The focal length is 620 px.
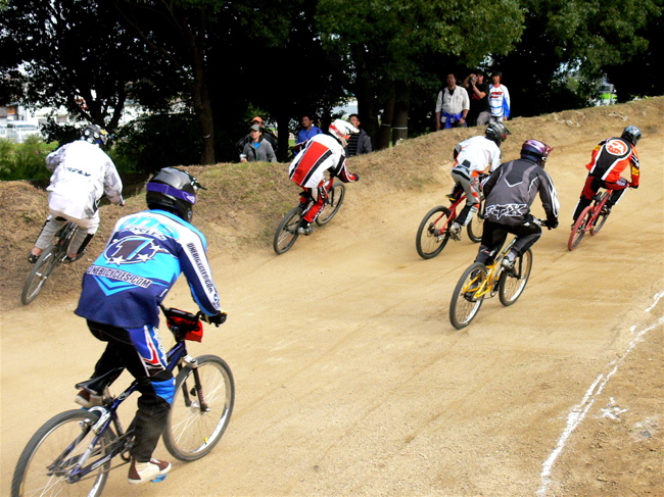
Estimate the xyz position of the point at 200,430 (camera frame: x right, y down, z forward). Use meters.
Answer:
(-1.00, 1.38, 4.73)

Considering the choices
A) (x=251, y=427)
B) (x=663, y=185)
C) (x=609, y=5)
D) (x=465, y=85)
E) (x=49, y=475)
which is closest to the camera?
(x=49, y=475)

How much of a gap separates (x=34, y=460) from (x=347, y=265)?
678cm

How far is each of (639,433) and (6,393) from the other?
5.54m

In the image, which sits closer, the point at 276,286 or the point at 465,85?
the point at 276,286

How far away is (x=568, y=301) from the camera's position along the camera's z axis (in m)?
7.76

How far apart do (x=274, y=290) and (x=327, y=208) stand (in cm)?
325

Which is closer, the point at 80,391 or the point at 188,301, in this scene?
the point at 80,391

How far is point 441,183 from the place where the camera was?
43.9 ft

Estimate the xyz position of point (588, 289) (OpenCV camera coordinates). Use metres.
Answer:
(3.35, 0.53, 8.13)

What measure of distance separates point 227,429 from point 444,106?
1254cm

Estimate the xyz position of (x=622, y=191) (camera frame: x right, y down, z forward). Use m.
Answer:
(4.82, -0.95, 10.33)

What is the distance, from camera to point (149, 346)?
3.89m

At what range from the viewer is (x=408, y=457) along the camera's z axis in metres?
4.56

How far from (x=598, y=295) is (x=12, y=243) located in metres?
8.14

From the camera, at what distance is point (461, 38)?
16.5m

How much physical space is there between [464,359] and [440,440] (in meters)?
1.57

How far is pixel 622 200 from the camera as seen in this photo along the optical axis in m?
12.9

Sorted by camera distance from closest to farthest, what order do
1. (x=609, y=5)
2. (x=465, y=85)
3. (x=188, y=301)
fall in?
(x=188, y=301)
(x=465, y=85)
(x=609, y=5)

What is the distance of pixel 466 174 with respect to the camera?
9.39m

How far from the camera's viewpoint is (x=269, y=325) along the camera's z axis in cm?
755

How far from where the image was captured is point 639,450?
14.2 ft
